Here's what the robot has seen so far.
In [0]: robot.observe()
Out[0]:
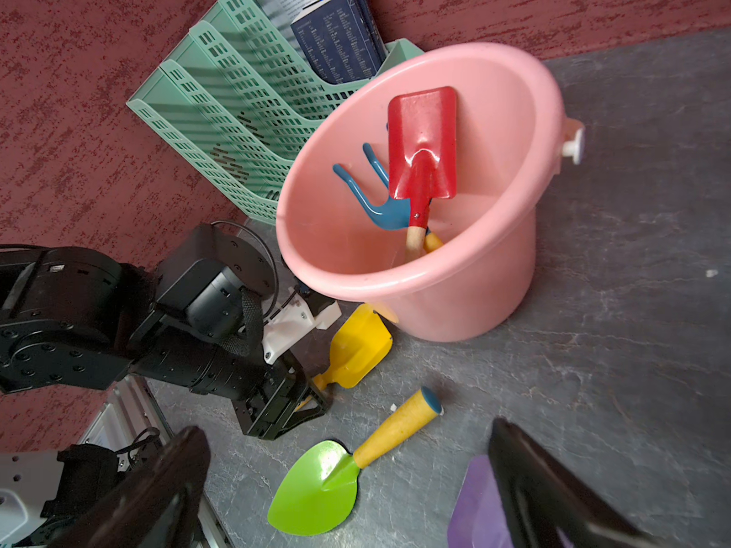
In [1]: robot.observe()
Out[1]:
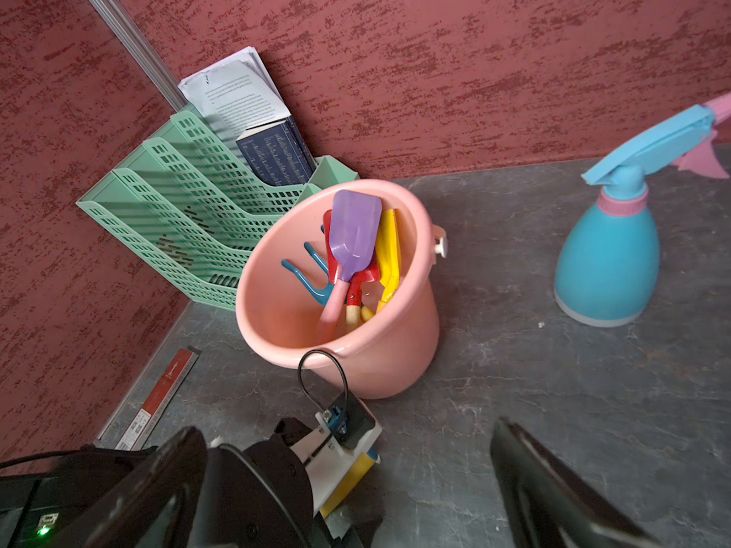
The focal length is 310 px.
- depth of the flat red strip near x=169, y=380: 21.1 inches
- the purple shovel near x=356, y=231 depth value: 14.7 inches
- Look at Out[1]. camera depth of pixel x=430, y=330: 14.1 inches
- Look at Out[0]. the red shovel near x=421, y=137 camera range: 11.4 inches
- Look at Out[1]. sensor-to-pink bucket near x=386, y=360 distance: 12.1 inches
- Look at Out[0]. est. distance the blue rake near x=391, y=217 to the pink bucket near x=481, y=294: 5.0 inches
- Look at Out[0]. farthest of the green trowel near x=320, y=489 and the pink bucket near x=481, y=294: The green trowel
